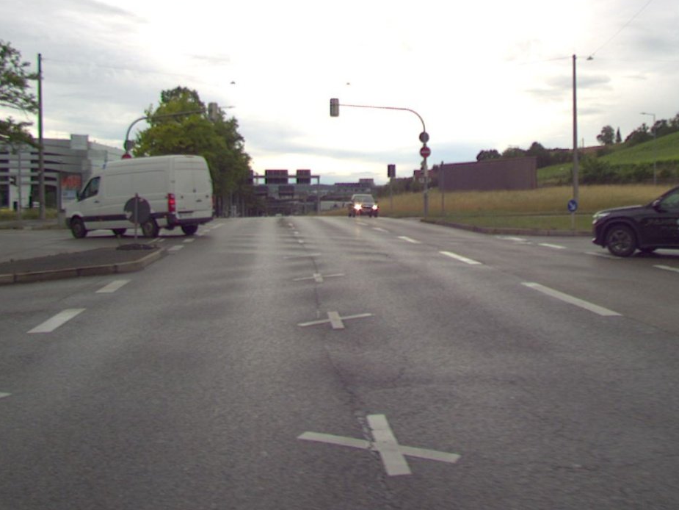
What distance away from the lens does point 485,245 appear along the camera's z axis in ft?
64.2

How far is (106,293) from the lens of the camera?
1111 cm

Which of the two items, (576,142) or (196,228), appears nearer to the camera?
(196,228)

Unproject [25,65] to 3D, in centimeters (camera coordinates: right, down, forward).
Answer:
(-2135, -1262, 5057)

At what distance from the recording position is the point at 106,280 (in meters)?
12.8

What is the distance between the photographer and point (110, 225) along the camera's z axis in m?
25.6

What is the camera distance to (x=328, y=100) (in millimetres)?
39317

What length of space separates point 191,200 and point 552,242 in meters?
11.2

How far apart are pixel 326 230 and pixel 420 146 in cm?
1242

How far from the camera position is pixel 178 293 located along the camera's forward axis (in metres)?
10.7

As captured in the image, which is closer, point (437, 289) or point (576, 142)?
point (437, 289)

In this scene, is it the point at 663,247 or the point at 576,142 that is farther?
the point at 576,142

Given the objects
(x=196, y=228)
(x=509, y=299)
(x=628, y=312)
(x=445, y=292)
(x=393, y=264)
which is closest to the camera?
(x=628, y=312)

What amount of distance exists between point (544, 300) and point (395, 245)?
32.0ft

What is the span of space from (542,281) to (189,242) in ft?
42.7

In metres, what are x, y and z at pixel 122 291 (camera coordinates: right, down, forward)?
(-3.25, 0.51, 11.39)

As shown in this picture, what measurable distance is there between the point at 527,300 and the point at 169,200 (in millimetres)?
16496

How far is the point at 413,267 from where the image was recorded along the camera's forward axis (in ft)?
44.8

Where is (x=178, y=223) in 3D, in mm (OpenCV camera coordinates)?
(-5061, -1007, 23674)

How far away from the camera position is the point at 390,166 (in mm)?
51433

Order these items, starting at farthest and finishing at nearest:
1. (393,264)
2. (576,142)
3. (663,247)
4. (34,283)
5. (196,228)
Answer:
(576,142) → (196,228) → (663,247) → (393,264) → (34,283)

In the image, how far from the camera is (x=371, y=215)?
153ft

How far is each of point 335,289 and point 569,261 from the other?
6088mm
